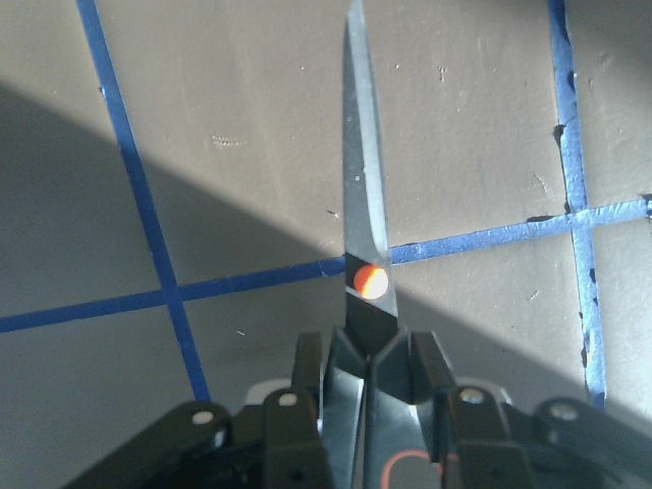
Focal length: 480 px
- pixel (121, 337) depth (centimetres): 29
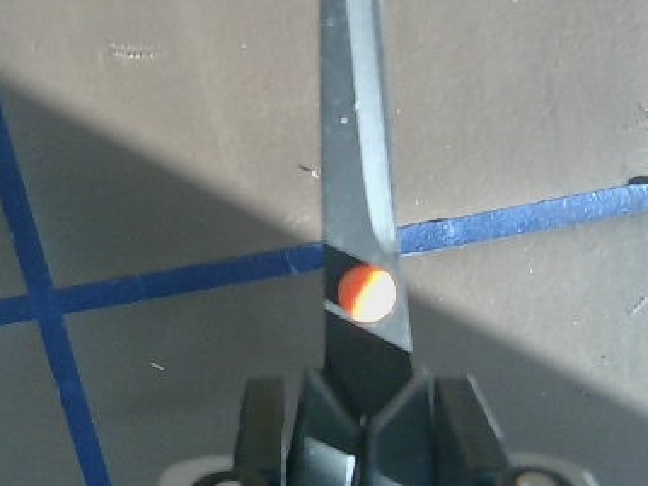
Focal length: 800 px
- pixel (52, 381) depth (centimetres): 30
